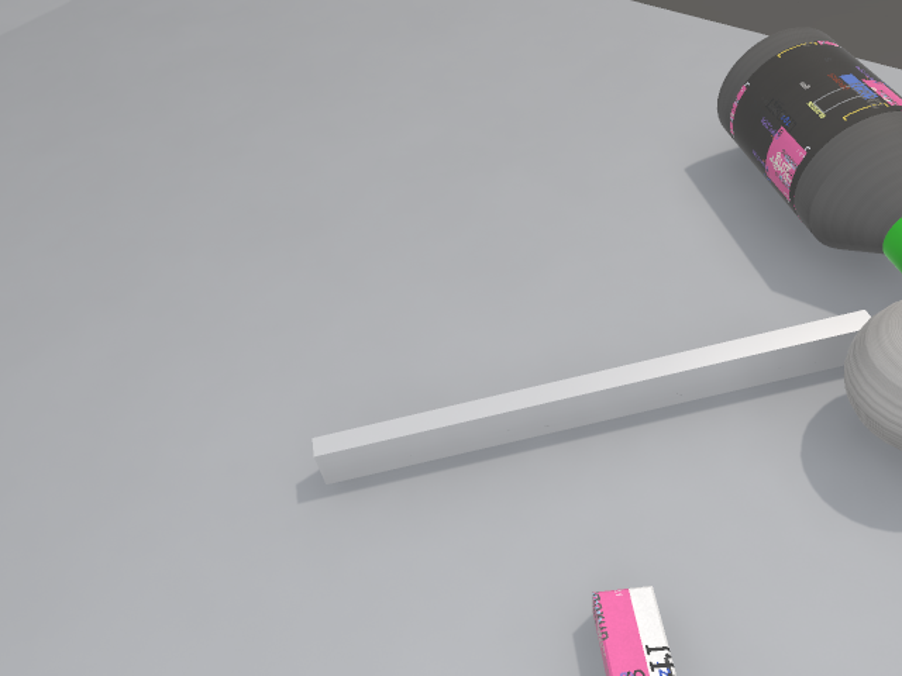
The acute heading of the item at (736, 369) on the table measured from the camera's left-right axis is 11 deg.
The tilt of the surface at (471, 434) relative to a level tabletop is 90 deg.
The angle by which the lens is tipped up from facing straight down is 44 deg.
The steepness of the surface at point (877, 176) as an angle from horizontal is 46 deg.
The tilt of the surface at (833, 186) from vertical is 22 deg.
